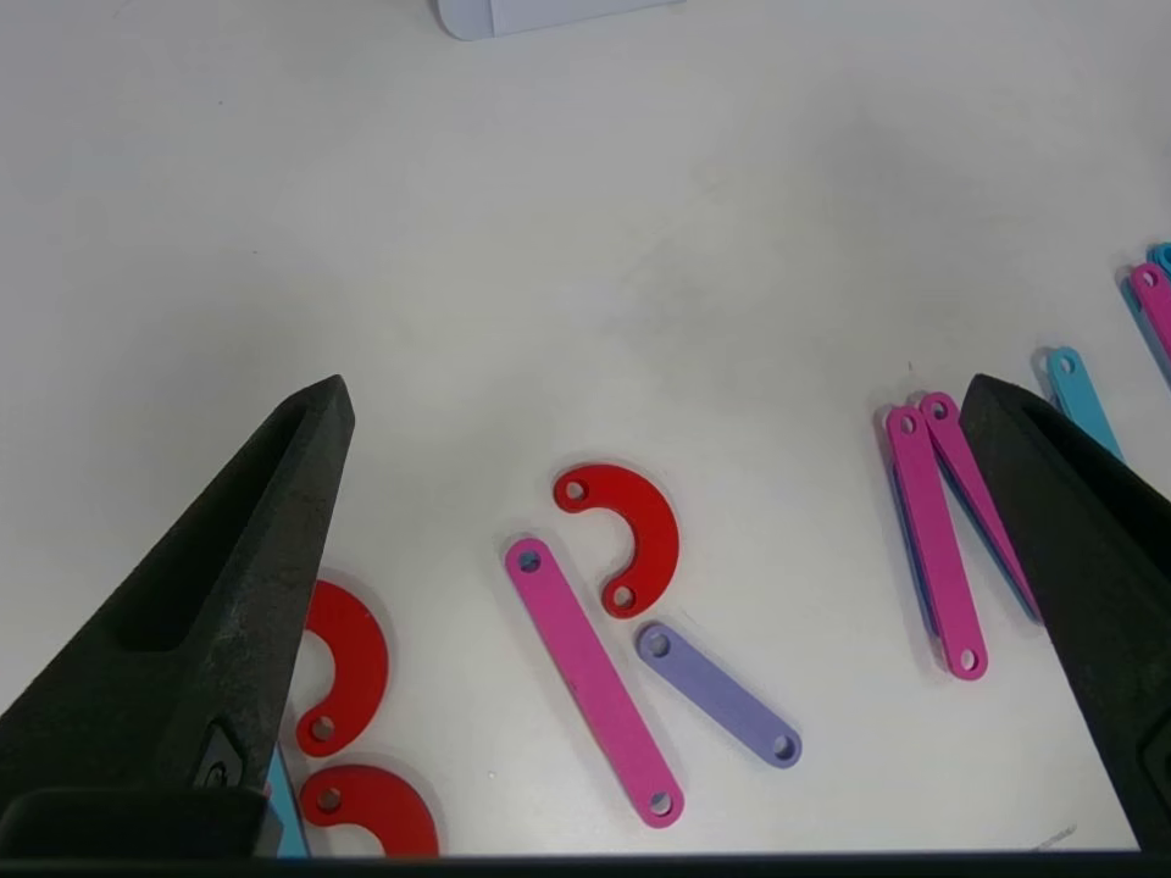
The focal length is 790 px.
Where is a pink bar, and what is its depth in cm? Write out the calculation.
Pixel: (605, 705)
Endpoints: (517, 541), (670, 824)
Size in pixels = sqrt((670 - 517)**2 + (824 - 541)**2) = 322 px
Real size ~ 13.2 cm
Distance = focal length * real size / size in pixels = 790 * 13.2 / 322 = 32.4 cm
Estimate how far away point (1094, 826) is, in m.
0.366
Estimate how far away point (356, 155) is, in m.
0.367
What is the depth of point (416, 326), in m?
0.354
